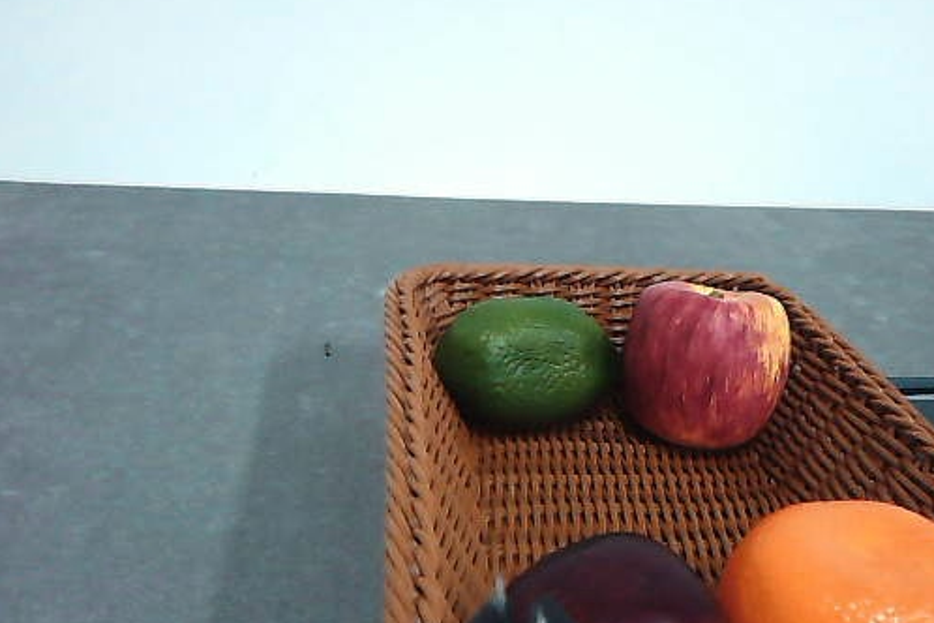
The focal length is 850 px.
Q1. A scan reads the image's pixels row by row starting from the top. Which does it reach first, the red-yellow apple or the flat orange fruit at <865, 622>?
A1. the red-yellow apple

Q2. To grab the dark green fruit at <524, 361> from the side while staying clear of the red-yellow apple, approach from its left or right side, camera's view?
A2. left

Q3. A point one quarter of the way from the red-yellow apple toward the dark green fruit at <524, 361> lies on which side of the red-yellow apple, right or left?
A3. left

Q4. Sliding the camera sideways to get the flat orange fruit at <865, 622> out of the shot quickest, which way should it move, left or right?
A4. left

